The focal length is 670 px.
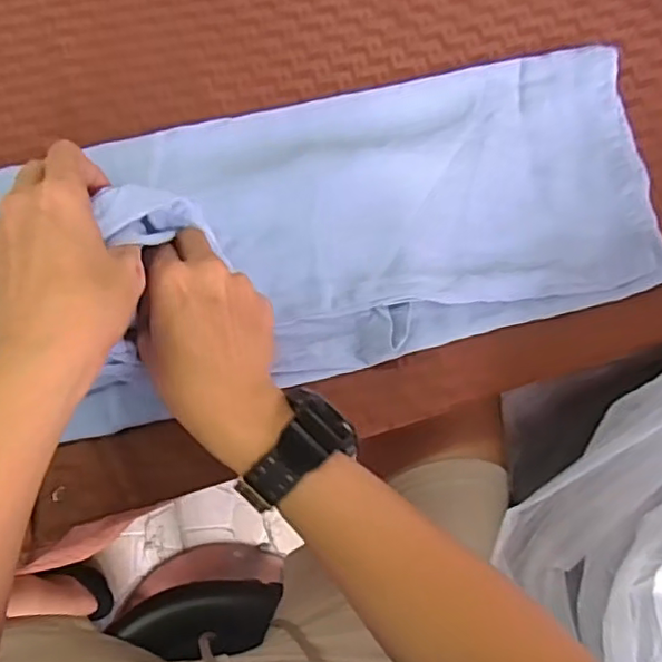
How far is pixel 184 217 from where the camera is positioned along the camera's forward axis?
0.421 metres

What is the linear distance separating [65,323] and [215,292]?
9.7 cm

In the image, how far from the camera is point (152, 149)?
0.502 meters

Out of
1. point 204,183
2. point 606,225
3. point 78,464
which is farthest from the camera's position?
point 606,225

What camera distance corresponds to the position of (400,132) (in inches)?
21.46

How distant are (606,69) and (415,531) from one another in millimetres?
413

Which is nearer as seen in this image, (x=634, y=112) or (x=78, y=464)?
(x=78, y=464)

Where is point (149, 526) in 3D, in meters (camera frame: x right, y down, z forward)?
(-0.300, 0.322, 1.025)

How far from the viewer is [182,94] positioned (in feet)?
1.760

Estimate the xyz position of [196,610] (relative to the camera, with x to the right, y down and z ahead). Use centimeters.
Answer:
(-13.1, 27.0, 59.7)

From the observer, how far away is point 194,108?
1.748 ft

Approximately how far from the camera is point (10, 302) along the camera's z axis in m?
0.297

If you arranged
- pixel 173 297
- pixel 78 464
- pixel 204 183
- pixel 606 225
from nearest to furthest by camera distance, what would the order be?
pixel 173 297 → pixel 78 464 → pixel 204 183 → pixel 606 225

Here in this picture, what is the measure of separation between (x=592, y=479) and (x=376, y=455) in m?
0.215

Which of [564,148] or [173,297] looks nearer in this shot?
[173,297]

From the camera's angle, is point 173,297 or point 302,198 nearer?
point 173,297

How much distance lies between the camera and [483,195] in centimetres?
54.0

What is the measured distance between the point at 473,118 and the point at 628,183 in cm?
12.3

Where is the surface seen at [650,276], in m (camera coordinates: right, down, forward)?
(0.221, -0.032, 0.537)

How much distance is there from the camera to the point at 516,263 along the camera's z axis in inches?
20.71

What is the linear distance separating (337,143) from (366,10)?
0.132 metres

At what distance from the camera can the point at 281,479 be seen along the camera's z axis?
342mm

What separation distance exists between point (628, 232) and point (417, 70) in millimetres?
201
